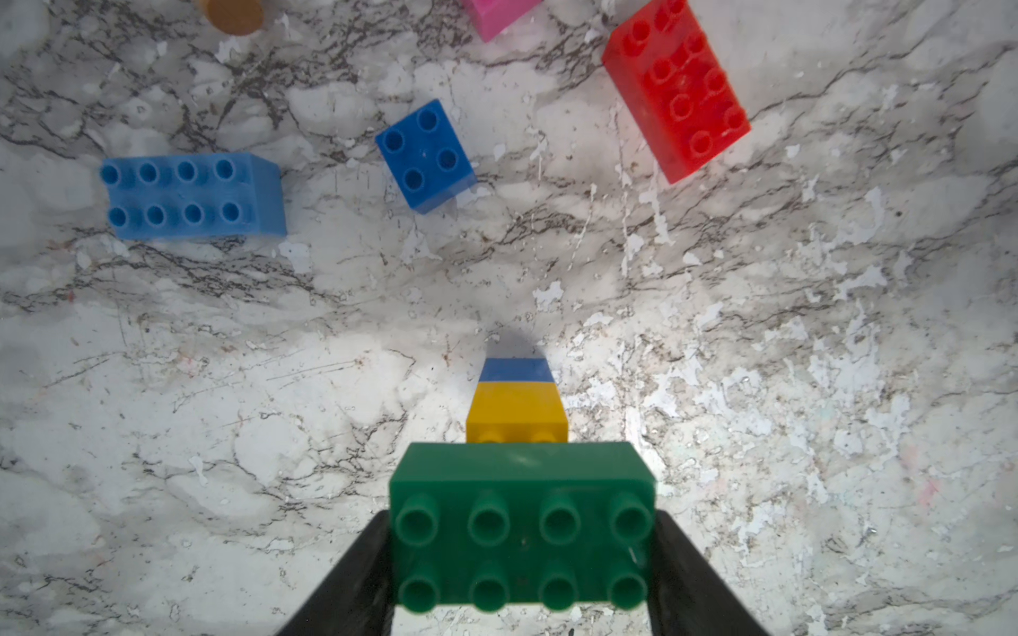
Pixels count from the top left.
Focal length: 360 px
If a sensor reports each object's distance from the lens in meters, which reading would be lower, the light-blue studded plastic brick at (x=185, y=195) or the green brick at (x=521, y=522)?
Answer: the green brick
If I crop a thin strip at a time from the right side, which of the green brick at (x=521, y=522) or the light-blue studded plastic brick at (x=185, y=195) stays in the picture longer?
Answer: the light-blue studded plastic brick
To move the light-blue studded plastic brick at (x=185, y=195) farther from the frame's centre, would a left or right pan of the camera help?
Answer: right
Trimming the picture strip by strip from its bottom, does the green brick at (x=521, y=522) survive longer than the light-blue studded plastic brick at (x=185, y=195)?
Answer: no
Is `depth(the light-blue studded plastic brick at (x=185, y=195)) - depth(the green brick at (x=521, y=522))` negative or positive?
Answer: positive
